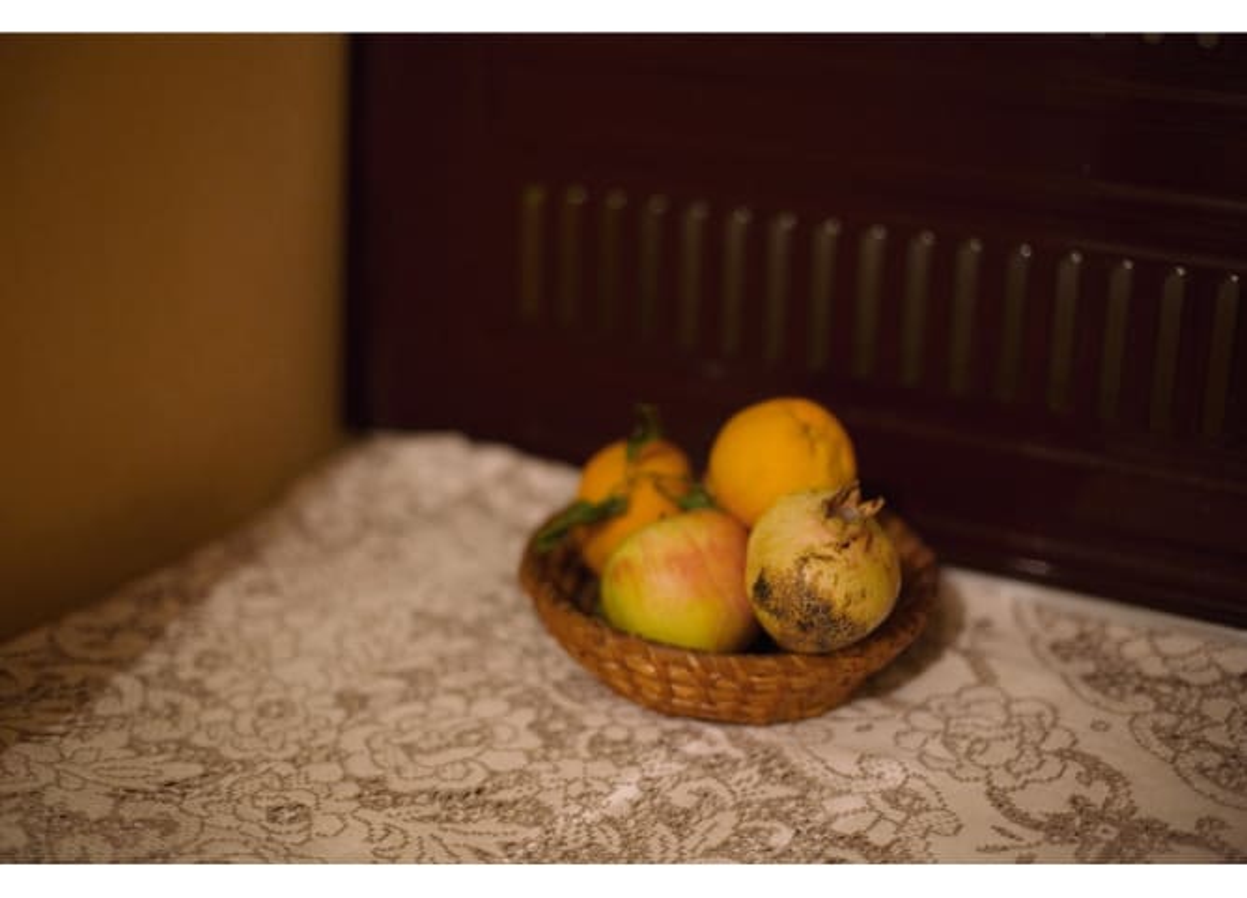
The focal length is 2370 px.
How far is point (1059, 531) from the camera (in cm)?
137.8
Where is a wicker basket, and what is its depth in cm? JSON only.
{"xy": [725, 674], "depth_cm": 118.2}
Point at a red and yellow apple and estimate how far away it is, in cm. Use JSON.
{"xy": [682, 583], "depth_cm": 119.6}
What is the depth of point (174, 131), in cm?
135.7
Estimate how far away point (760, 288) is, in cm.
143.1
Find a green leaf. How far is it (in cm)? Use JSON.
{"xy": [577, 519], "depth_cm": 126.7}
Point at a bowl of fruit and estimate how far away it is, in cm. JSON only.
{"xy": [732, 570], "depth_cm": 120.7}
